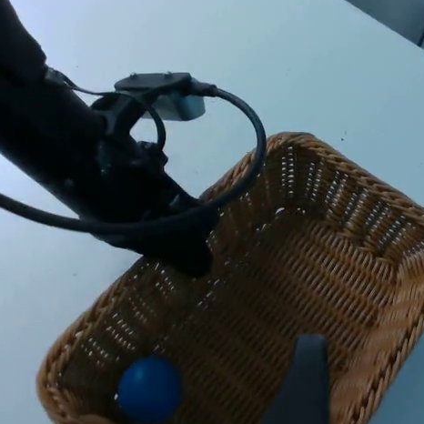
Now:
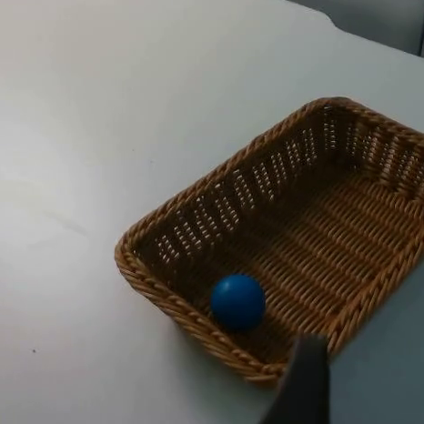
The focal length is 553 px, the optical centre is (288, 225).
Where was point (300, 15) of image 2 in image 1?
out of view
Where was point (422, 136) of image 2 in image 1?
[397, 194]
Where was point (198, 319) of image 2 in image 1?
out of view
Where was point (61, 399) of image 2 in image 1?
out of view
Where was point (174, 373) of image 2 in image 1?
out of view
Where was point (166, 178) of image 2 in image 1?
hidden
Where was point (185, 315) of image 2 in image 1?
out of view
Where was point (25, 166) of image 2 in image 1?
out of view
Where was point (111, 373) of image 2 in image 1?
out of view
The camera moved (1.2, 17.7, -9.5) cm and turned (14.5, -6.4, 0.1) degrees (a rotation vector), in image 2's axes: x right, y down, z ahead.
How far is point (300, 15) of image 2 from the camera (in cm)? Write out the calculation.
Match in image 1: out of view, so can't triangulate
Depth by eye ≈ 84.5 cm
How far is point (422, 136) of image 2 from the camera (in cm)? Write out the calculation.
Match in image 1: (397, 194)
Lens distortion: small
Without the rotation = (397, 194) rotated by (-14.5, 6.4, -0.1) degrees = (466, 336)
Disparity in y = 336 − 136 = 200 px
Pixels from centre = 336 − 225 = 111 px
Depth = (focal length × move down − pixels from centre × move ahead) / disparity = (553 × 17.7 − 111 × (-9.5)) / 200 = (9788.1 − (-1054.5)) / 200 = 10842.6 / 200 = 54.2 cm
